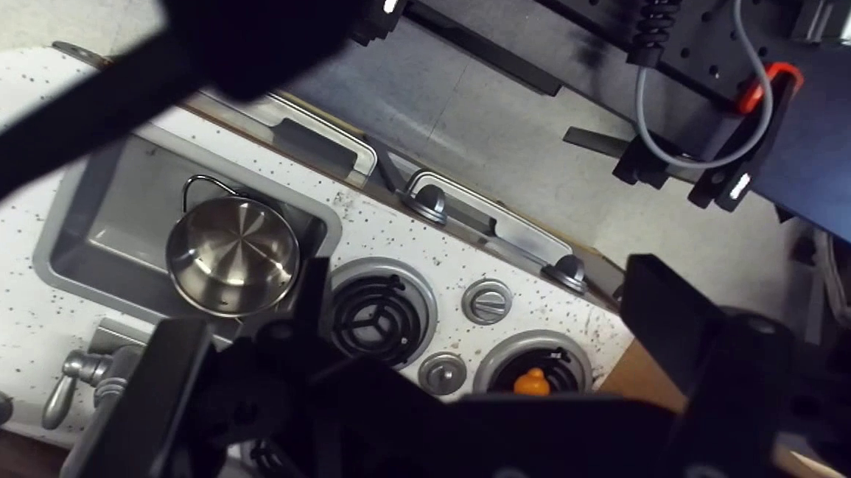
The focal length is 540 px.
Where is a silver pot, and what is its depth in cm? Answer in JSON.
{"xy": [233, 257], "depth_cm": 55.5}
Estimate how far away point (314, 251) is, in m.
0.554
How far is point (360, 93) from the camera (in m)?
1.191
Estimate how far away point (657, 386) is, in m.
0.567
